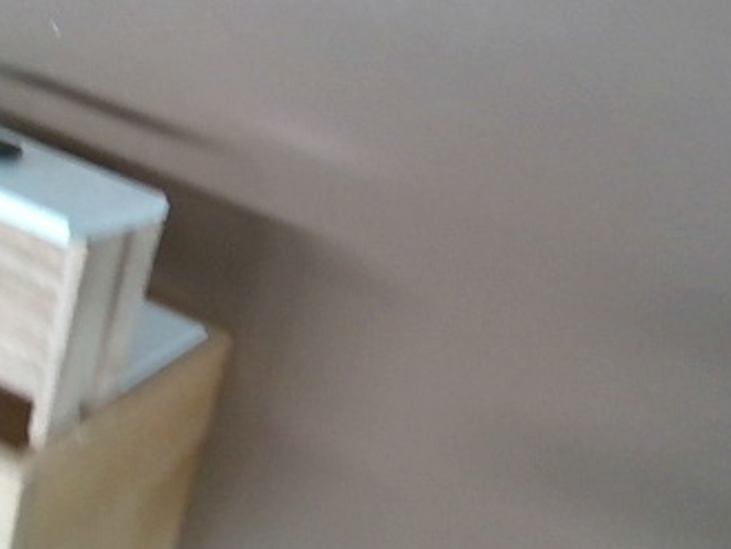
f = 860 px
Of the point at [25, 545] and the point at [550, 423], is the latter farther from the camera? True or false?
True
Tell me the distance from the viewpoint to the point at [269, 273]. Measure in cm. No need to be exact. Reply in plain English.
Its depth is about 52 cm.
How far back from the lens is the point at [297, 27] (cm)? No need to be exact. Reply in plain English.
Approximately 47 cm.
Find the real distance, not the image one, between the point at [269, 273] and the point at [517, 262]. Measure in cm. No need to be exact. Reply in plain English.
That's roughly 15 cm.
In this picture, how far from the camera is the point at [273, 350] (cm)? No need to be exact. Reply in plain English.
It's about 53 cm away.
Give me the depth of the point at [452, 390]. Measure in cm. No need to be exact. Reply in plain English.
Somewhere near 50 cm.
